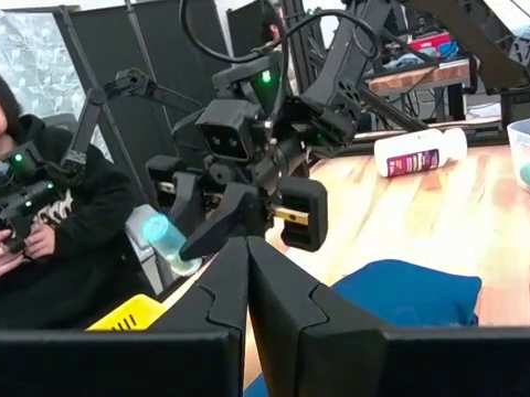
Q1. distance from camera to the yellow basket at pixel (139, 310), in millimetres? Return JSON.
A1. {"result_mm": 375}

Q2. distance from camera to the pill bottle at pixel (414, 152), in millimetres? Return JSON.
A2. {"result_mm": 588}

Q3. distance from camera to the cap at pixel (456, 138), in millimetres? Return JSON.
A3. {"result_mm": 576}

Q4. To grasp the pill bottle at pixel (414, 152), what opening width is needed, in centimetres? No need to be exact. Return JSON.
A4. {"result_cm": 6}

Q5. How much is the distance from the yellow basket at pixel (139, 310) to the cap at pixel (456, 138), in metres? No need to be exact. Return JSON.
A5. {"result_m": 0.55}

